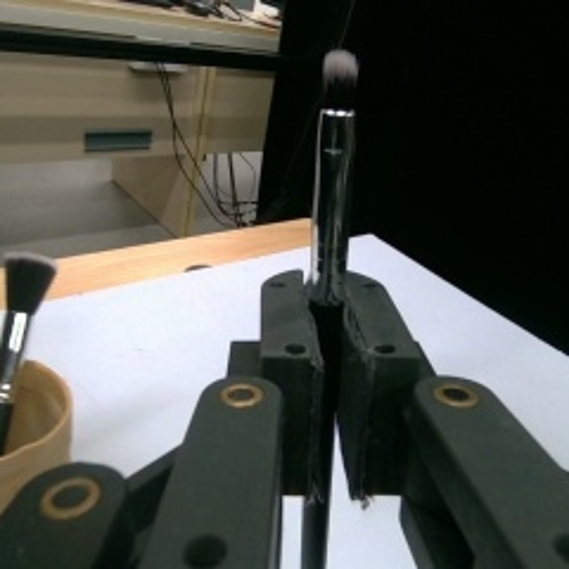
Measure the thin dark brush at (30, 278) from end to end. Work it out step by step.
Physical span ~ 3.0 cm
Edge pixels: (30, 254), (30, 314)
Apparent span = 314 - 254 = 60 px
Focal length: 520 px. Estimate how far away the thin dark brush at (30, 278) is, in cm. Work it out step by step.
Distance from the camera = focal length * physical span / apparent span = 520 * 3.0 / 60 = 26.0 cm
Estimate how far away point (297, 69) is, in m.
1.422
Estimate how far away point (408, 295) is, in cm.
56.9
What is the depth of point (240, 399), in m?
0.073
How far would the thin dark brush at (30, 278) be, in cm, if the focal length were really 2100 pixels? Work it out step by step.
Distance from the camera = focal length * physical span / apparent span = 2100 * 3.0 / 60 = 105.0 cm
